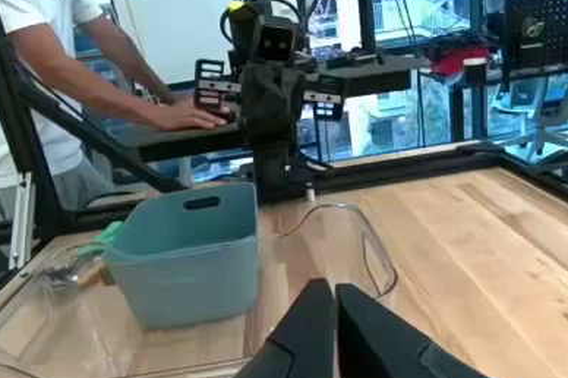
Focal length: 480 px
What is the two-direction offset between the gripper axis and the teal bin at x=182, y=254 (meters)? Move 0.111 meters left and 0.118 meters down.
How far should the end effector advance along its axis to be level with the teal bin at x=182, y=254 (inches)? It's 10.9 inches.
